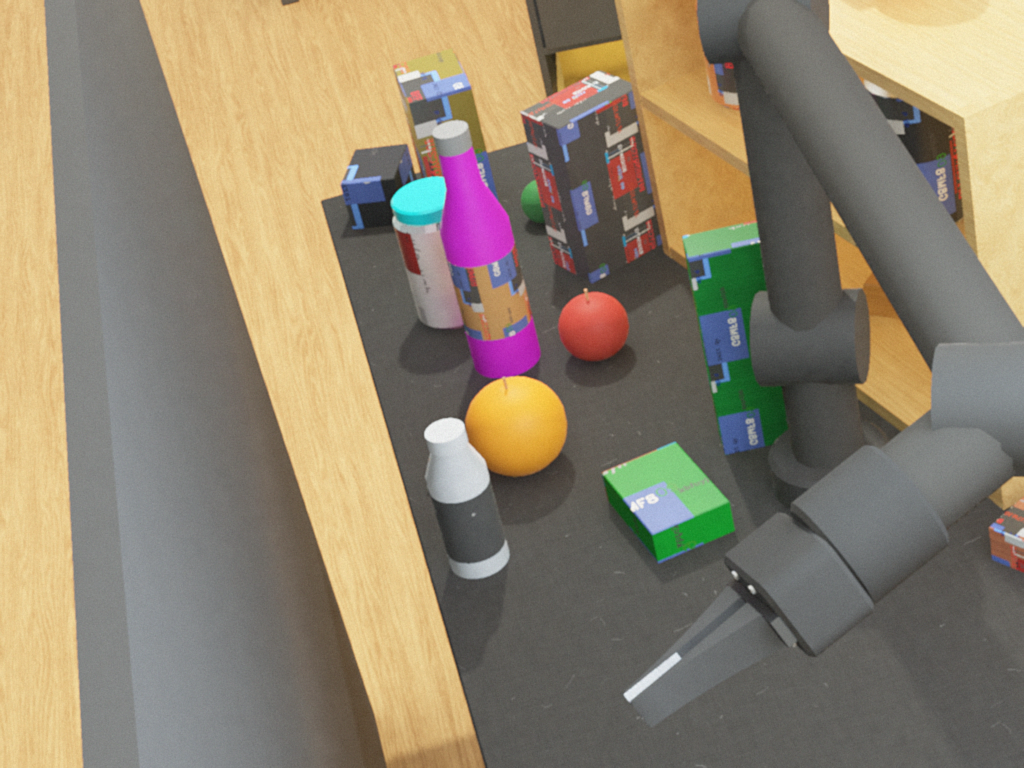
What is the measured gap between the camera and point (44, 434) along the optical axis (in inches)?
129.52

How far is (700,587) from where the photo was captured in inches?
61.80

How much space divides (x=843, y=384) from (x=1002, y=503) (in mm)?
149

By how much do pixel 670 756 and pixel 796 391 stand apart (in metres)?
0.298

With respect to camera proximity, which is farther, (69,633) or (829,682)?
(69,633)

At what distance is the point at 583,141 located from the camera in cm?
189.0

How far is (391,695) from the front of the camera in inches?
103.02

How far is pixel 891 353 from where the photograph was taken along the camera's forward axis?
1.744m

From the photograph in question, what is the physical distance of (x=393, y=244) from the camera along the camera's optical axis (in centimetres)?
209.7

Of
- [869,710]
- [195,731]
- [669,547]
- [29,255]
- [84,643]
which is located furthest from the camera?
[29,255]

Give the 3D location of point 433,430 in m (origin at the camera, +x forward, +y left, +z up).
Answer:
(1.588, 0.059, -0.035)

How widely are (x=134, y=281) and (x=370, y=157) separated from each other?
950mm

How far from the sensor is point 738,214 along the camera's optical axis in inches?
77.95

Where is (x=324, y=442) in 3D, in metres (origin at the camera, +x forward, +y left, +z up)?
(3.110, 0.275, -0.086)

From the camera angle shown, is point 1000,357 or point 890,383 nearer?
point 1000,357

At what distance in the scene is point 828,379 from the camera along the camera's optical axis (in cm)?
154.4

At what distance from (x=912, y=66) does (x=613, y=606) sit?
446 millimetres
